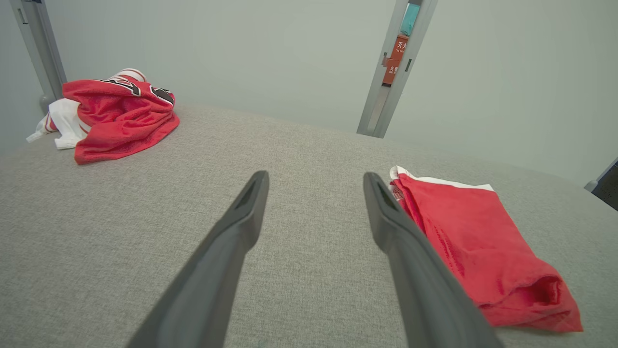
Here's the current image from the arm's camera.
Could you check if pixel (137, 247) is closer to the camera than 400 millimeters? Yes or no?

Yes.

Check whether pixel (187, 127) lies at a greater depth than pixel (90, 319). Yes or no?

Yes.

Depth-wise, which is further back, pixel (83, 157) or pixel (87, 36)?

Pixel (87, 36).

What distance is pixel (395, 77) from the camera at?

Approximately 701 millimeters.

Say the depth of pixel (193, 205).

Approximately 245 millimeters.

